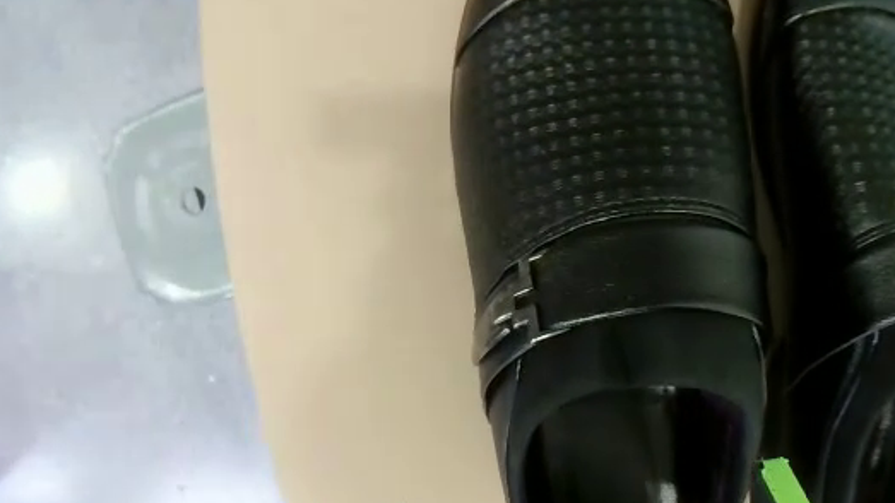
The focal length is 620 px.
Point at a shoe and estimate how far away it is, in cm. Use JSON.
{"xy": [601, 132], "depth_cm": 14.8}
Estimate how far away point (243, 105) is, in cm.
20.9
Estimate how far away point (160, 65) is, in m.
1.033
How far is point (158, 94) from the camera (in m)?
1.055
